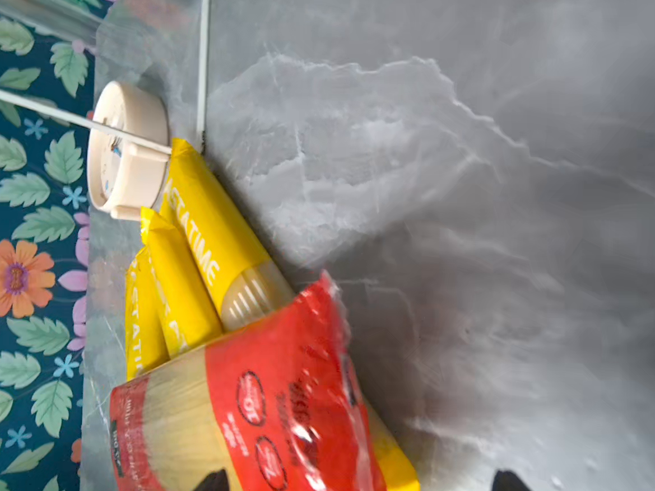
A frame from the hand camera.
Prompt: Cropping away the lower part of the picture bit by bit, which of the yellow packet at pixel (191, 327) or the red-ended packet at pixel (255, 406) is the last to remain?
Response: The yellow packet

Prompt: Trimming the image from the top edge downward, which of the yellow packet at pixel (191, 327) or the red-ended packet at pixel (255, 406) stays visible longer?
Response: The red-ended packet

